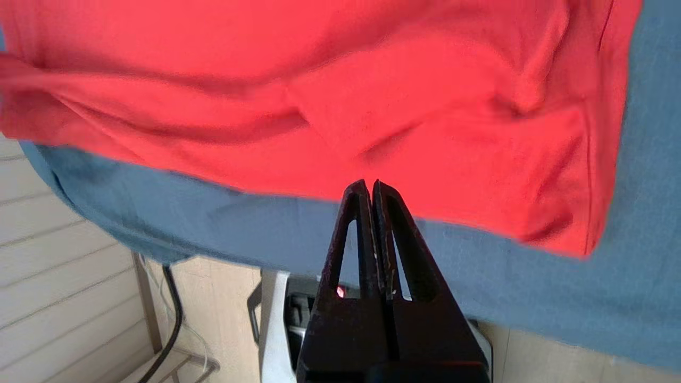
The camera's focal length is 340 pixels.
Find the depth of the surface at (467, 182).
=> 21.9 centimetres.
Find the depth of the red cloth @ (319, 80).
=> 22.7 centimetres.
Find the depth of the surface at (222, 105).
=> 27.9 centimetres.
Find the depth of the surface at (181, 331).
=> 146.8 centimetres.
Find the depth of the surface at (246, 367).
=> 135.2 centimetres.
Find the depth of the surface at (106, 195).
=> 40.1 centimetres.
